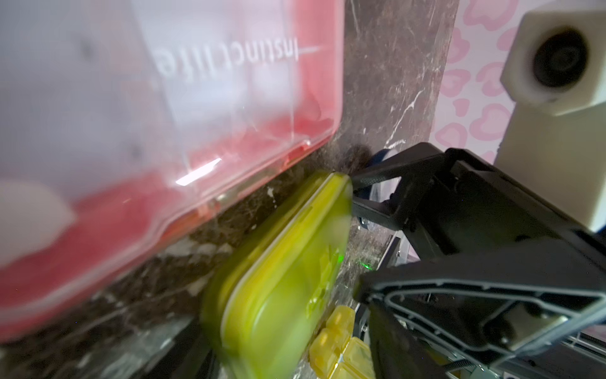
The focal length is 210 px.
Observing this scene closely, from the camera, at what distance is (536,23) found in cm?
8.4

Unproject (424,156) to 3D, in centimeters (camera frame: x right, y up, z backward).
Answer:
(7.9, 2.0, -14.1)

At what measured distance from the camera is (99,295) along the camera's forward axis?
5.7 cm

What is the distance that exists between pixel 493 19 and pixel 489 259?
51.9cm

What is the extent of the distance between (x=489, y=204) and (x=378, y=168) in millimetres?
59

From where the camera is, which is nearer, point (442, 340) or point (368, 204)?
point (442, 340)

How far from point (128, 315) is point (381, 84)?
0.671ft

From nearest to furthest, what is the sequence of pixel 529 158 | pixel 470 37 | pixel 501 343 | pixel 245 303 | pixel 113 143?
pixel 113 143 → pixel 245 303 → pixel 501 343 → pixel 529 158 → pixel 470 37

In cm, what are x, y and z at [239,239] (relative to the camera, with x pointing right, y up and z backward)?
(-2.9, -2.1, -9.4)

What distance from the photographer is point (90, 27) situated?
0.120 feet

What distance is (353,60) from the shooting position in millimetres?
134

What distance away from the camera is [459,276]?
0.084m

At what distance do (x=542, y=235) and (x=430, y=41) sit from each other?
27.0 centimetres

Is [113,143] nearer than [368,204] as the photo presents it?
Yes

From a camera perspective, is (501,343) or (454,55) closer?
(501,343)

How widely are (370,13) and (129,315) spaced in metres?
0.186

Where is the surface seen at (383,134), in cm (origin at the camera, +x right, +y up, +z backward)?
(8.0, 5.2, -21.6)

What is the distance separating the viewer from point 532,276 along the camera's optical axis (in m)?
0.080

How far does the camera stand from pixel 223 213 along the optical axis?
0.084 metres

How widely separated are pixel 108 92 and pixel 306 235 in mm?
73

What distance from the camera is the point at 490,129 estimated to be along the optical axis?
47.2 cm

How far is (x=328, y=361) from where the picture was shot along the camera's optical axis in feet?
0.653

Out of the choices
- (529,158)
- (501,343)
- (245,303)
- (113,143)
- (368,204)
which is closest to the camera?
(113,143)
